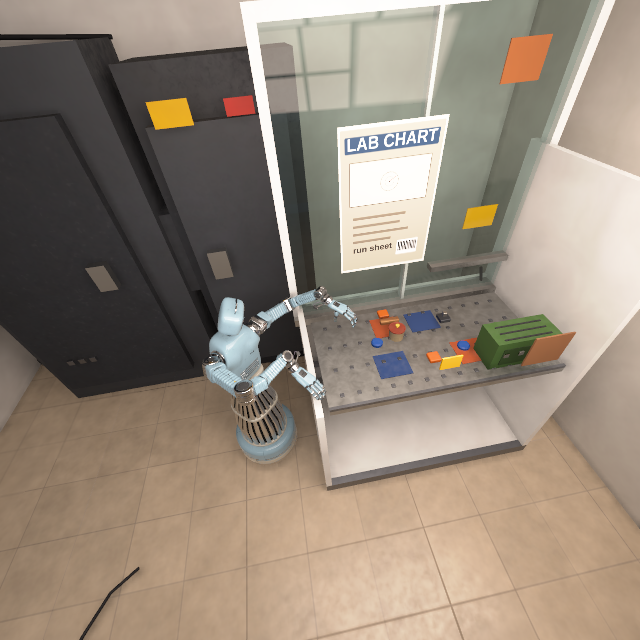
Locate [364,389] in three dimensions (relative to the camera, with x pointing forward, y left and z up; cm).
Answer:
(185.3, -25.9, -40.4)

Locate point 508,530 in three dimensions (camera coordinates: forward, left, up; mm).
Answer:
(2114, -1249, -1395)

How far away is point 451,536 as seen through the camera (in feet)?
6.93

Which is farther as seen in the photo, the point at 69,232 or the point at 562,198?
the point at 69,232

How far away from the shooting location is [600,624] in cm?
177.1

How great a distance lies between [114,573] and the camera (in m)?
2.09

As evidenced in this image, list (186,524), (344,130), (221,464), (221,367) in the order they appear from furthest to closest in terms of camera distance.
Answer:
(221,464) → (186,524) → (221,367) → (344,130)

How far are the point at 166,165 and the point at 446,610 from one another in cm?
306.3

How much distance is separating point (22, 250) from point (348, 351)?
217.7 centimetres

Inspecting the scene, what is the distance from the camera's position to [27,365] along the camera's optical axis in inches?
130.99

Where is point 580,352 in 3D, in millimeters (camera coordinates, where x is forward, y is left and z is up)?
(1778, -1452, -181)

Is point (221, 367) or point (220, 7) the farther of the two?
point (220, 7)

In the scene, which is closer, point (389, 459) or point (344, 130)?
point (344, 130)

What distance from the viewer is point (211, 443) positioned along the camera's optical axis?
8.861 feet

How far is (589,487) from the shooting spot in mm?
2264

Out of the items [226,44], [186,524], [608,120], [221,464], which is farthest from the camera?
[221,464]

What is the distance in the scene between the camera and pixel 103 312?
96.11 inches

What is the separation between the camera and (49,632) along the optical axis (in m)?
1.91

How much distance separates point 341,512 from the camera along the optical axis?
2.26m

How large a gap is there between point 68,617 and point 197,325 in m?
2.01

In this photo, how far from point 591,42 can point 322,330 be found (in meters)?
1.99

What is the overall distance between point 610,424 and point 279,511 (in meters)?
2.35

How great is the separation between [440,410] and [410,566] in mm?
1132
